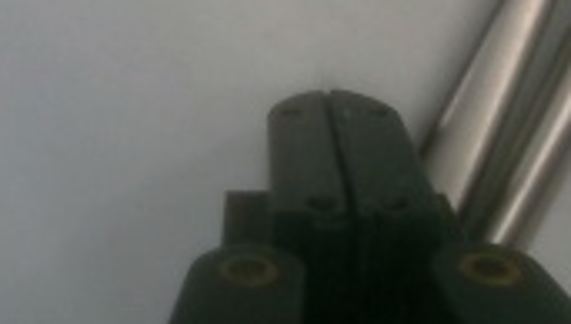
(1) Pick the farther one: point [292, 228] or point [88, 95].
Solution: Point [88, 95].
(2) Point [532, 45] further away than point [335, 168]?
Solution: Yep.
(3) Could you tell me how far apart point [292, 228] and point [88, 95] really are? (in centimetres)
Solution: About 4.9 centimeters.
(4) Distance of point [415, 285] from the lens? (in centimetres)
Solution: About 7.8 centimeters.
